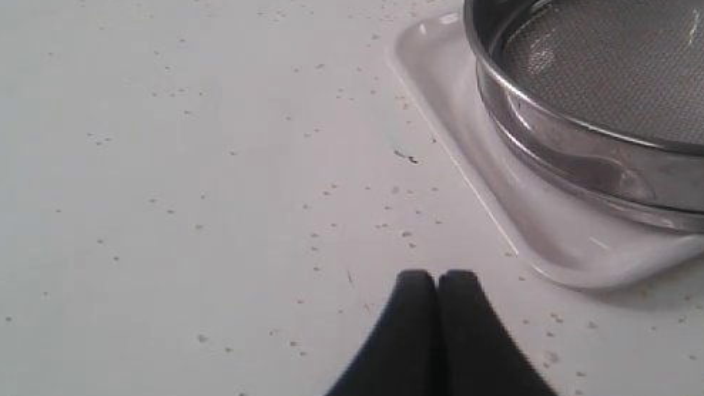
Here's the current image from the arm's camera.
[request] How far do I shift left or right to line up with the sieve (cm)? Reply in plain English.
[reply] 12.9 centimeters right, approximately.
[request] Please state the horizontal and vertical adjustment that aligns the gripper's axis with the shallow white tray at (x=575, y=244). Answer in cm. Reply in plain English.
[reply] Go 5.8 centimeters right and 6.8 centimeters down.
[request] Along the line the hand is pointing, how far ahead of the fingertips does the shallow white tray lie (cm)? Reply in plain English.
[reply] About 14.9 centimeters along the axis.
